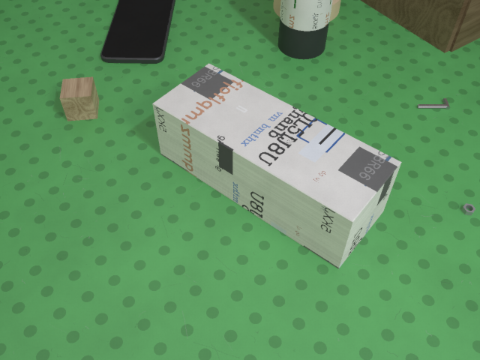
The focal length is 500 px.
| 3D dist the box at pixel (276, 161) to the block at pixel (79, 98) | 23.6 cm. |
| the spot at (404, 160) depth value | 50.7 cm. |
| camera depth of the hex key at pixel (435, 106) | 55.5 cm. |
